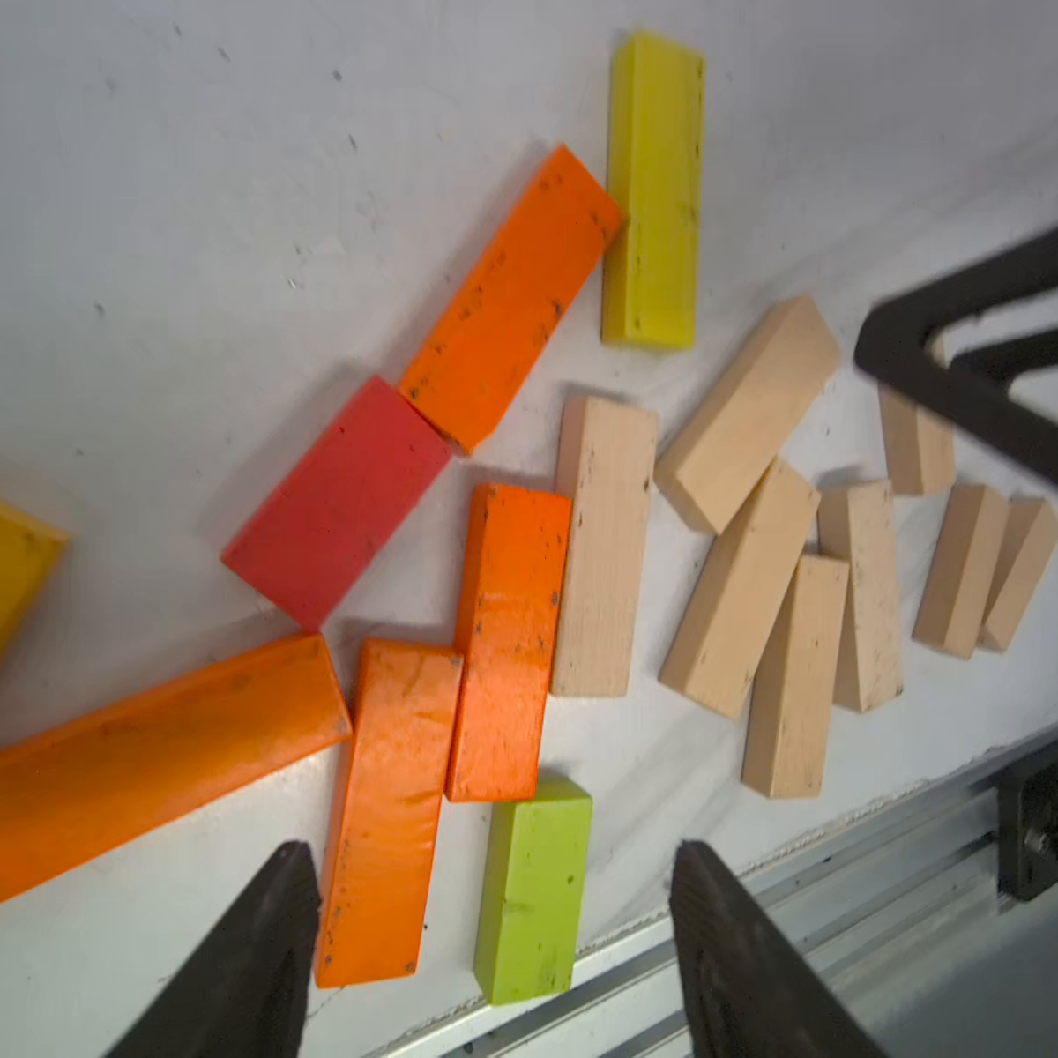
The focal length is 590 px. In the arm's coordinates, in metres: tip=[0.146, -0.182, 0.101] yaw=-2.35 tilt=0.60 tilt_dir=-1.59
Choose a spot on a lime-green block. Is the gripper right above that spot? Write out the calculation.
Lime-green block: at (532, 889)
Where the gripper would land: (360, 714)
Gap right in the picture ≈ 0.053 m
Gap up in the picture ≈ -0.061 m
Picture right, in the arm's axes = (cos(yaw), sin(yaw)) = (cos(-2.35), sin(-2.35)) = (-0.703, -0.711)
Picture up, in the arm's axes = (-sin(yaw), cos(yaw)) = (0.711, -0.703)
Move = gap right · picture right + gap up · picture up = 0.053 · (-0.703, -0.711) + (-0.061) · (0.711, -0.703) = (-0.081, 0.005) m
Target = tip + move = (0.146, -0.182) + (-0.081, 0.005) = (0.065, -0.177) m
Distance to move = √((-0.081)² + 0.005²) = 0.081 m
Lined up (within 0.02 m)? 0.081 ≥ 0.02, so no
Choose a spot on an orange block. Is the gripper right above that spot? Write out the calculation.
Orange block: at (383, 825)
Where the gripper would land: (360, 714)
Gap right in the picture ≈ 0.005 m
Gap up in the picture ≈ -0.030 m
Picture right, in the arm's axes = (cos(yaw), sin(yaw)) = (cos(-2.35), sin(-2.35)) = (-0.703, -0.711)
Picture up, in the arm's axes = (-sin(yaw), cos(yaw)) = (0.711, -0.703)
Move = gap right · picture right + gap up · picture up = 0.005 · (-0.703, -0.711) + (-0.030) · (0.711, -0.703) = (-0.025, 0.018) m
Target = tip + move = (0.146, -0.182) + (-0.025, 0.018) = (0.121, -0.164) m
Distance to move = √((-0.025)² + 0.018²) = 0.031 m
Lined up (within 0.02 m)? 0.031 ≥ 0.02, so no
